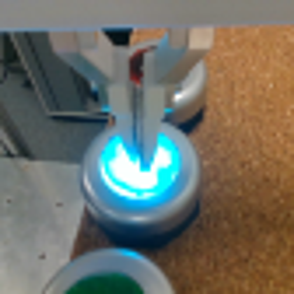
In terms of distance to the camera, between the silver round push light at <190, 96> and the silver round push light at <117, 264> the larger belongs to the silver round push light at <190, 96>.
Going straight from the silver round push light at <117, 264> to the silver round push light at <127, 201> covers 1.2 in.
